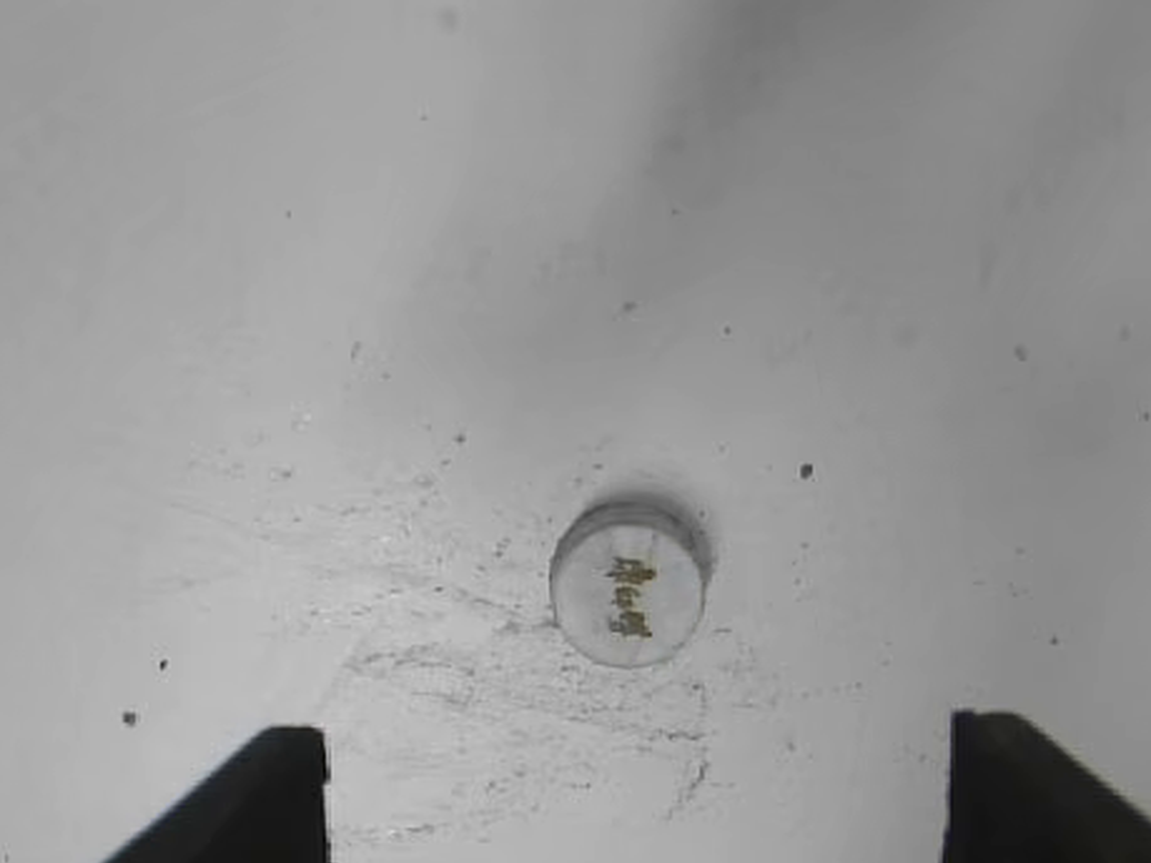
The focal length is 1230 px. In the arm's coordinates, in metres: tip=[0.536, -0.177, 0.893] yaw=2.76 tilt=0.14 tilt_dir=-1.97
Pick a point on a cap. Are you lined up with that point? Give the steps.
Cap: at (630, 578)
Where the gripper would land: (634, 538)
Offset right in the image ≈ -0.001 m
Offset up in the image ≈ -0.007 m
Image right, in the arm's axes = (cos(yaw), sin(yaw)) = (cos(2.76), sin(2.76)) = (-0.928, 0.372)
Image up, in the arm's axes = (-sin(yaw), cos(yaw)) = (-0.372, -0.928)
Move = offset right * image right + offset up * image up = -0.001 * (-0.928, 0.372) + (-0.007) * (-0.372, -0.928) = (0.004, 0.006) m
Goal = tip + move = (0.536, -0.177) + (0.004, 0.006) = (0.540, -0.171) m
Length of the move = sqrt(0.004^2 + 0.006^2) = 0.007 m
Lined up (within 0.02 m)? 0.007 < 0.02, so yes
